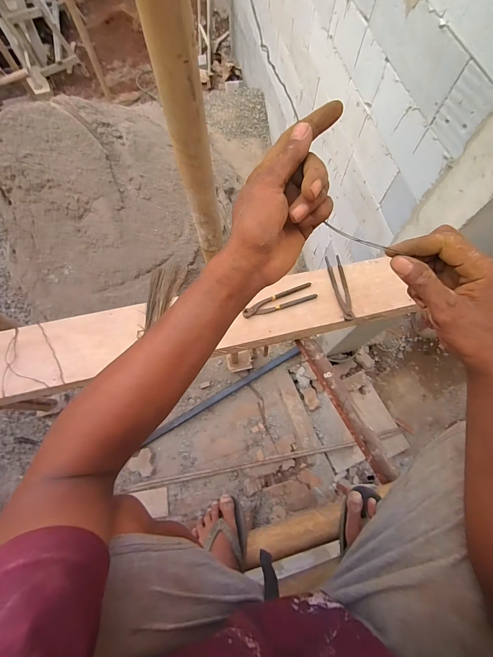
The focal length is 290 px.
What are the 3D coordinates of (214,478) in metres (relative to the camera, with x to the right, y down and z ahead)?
(-0.247, 1.224, 2.484)

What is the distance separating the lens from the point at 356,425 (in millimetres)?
819

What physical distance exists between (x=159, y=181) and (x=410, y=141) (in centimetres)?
195.6

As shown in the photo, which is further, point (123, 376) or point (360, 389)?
point (360, 389)

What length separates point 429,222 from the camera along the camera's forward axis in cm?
97.9

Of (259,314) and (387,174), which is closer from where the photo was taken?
(259,314)

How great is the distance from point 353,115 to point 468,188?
100.2cm

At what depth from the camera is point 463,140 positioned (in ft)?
2.876

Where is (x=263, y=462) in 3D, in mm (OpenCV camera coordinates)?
(154, 1109, 2494)

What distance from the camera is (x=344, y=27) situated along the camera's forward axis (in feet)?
4.663

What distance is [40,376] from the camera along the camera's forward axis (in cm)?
81.6

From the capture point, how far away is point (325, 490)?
7.826ft

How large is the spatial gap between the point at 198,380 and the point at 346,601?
2.288 meters

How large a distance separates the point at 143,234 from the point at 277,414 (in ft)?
6.365

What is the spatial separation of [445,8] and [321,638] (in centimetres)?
154.5

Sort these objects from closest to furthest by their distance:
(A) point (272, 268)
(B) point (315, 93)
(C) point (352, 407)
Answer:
(A) point (272, 268) < (C) point (352, 407) < (B) point (315, 93)

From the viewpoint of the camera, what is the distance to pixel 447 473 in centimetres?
36.1

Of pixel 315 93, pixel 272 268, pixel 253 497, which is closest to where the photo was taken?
pixel 272 268

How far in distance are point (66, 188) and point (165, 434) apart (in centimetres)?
209.3

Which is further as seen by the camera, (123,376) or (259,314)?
(259,314)

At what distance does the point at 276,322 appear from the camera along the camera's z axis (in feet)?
2.757

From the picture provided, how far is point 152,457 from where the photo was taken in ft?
8.526

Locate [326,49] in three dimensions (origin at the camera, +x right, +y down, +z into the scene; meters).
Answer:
(0.494, -1.711, 1.665)
